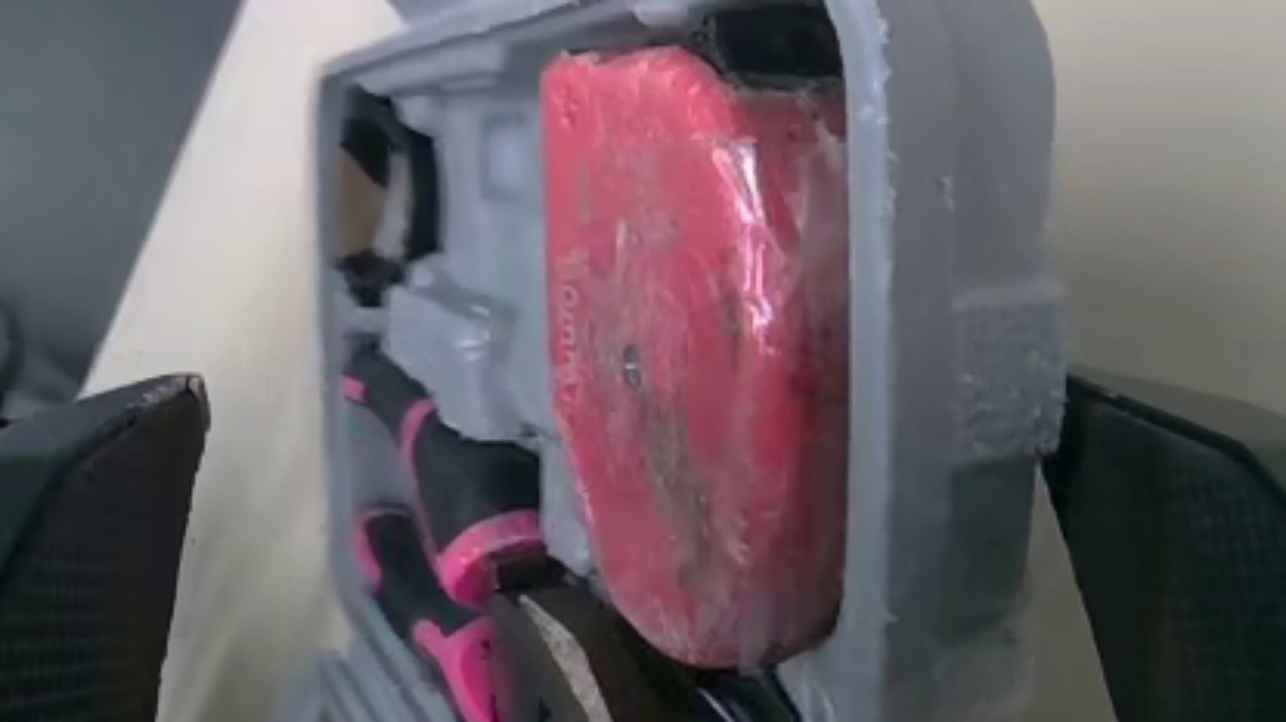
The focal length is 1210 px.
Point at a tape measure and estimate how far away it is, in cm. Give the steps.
Pixel: (695, 351)
Edge pixels: (694, 54), (694, 664)
Apparent span = 664 - 54 = 610 px
Actual span ≈ 5.1 cm
Distance from the camera = focal length · actual span / apparent span = 1210 · 5.1 / 610 = 10.1 cm
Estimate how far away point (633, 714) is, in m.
0.130
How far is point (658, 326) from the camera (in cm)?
10.6
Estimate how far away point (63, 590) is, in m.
0.071
